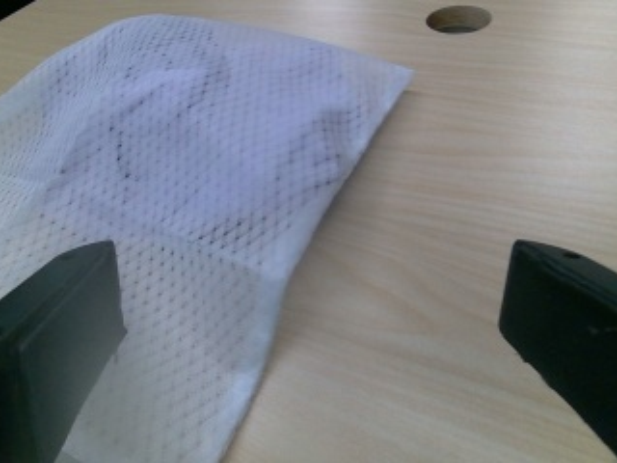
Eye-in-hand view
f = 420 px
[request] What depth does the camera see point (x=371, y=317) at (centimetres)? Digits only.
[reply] 19
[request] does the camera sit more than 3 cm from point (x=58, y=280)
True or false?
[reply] true
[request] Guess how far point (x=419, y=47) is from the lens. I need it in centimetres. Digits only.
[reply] 33
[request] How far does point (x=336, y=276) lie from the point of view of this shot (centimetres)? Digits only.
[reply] 21
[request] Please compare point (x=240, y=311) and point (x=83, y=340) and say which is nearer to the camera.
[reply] point (x=83, y=340)
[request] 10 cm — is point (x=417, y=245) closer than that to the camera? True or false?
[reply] false
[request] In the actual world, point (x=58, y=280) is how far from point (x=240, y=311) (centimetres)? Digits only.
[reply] 11
